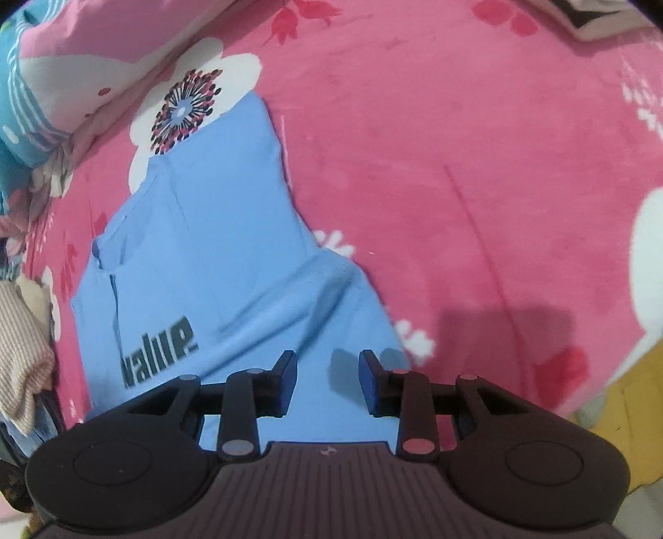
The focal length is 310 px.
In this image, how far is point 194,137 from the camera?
0.904 ft

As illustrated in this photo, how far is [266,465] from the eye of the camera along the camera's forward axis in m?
0.050

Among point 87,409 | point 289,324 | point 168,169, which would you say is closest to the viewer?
point 289,324

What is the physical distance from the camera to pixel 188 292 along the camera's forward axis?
0.884 feet

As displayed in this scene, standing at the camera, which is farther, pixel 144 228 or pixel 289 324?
pixel 144 228

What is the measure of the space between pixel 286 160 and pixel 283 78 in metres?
0.096

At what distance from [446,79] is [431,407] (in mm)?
224

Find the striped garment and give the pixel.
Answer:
(18, 353)

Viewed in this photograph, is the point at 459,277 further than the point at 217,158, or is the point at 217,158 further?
the point at 217,158

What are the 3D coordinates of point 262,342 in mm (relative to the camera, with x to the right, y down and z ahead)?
(-54, 45, 232)

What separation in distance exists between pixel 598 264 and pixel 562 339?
0.185 feet

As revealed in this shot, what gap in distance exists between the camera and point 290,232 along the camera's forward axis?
22.7 centimetres

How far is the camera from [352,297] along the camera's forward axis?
208 millimetres

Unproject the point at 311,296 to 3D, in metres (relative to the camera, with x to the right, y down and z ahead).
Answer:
(-0.014, 0.009, 0.210)

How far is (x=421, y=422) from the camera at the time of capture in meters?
0.065

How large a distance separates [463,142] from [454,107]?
2.9 centimetres

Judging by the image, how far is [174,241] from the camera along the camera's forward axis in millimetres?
280

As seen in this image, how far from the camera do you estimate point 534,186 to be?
16.7cm
